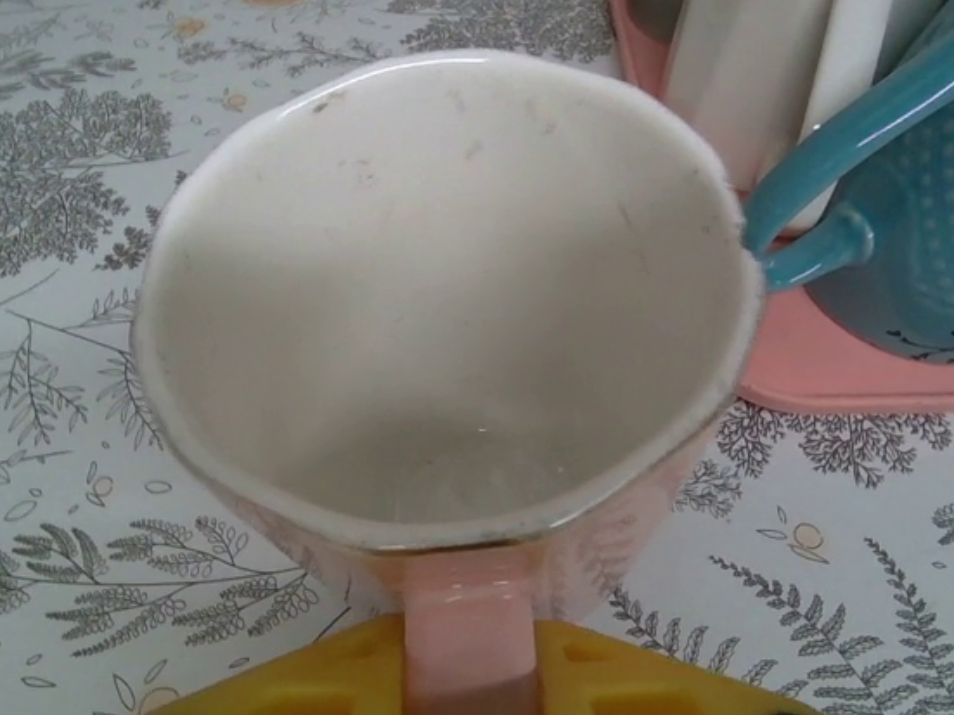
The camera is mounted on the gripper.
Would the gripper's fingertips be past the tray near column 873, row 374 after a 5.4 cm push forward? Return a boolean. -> False
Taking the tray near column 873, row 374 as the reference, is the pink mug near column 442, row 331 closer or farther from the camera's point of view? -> Closer
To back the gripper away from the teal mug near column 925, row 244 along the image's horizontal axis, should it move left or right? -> Left
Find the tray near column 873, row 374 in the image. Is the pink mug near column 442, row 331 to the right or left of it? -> Left
